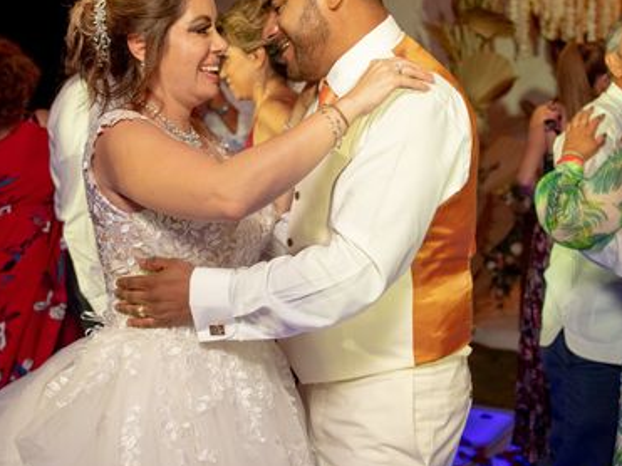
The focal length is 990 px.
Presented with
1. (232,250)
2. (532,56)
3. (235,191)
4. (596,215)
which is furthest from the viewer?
(532,56)

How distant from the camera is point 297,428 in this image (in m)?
1.86

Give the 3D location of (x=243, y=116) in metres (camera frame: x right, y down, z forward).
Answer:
(-0.31, -0.54, 4.53)

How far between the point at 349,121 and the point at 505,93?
4.55 m

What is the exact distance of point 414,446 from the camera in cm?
181

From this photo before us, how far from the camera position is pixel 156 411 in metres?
1.73

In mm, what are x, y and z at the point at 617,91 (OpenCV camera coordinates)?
(887, -410, 2867)

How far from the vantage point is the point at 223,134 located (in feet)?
14.3

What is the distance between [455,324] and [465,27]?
4.34 metres

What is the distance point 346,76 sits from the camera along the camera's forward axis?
192 centimetres

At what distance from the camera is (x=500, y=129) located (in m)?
6.63

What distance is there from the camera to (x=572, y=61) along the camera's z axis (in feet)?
12.2

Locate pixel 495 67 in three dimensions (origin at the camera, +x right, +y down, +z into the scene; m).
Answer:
(1.10, -0.98, 5.88)

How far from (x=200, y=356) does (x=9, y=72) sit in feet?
6.53

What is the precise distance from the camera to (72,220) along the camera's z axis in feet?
11.0

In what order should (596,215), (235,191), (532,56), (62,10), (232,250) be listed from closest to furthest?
1. (235,191)
2. (232,250)
3. (596,215)
4. (532,56)
5. (62,10)

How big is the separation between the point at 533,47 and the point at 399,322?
4911mm

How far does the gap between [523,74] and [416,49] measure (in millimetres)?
4708

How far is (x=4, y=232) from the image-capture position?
3507 mm

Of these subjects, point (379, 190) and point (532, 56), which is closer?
point (379, 190)

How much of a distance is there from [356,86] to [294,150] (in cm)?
16

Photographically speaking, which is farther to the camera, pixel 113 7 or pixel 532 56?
pixel 532 56

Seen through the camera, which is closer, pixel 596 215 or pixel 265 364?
pixel 265 364
